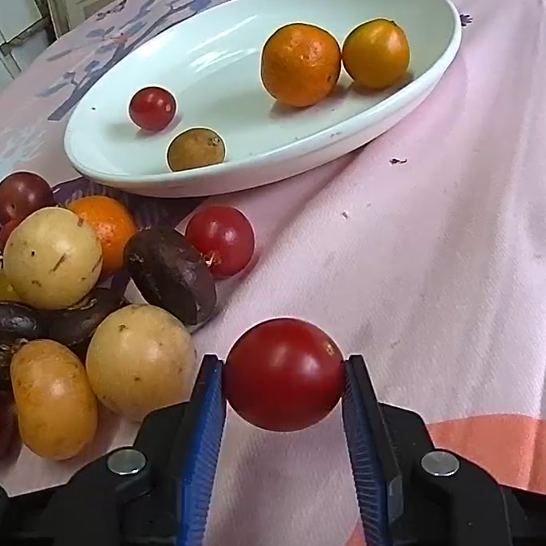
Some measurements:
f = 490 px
I need the width of the cherry tomato at [283, 375]. I need it in m. -> 0.029 metres
Need depth of the cherry tomato at [283, 375] from the camera. I need it in m. -> 0.110 metres
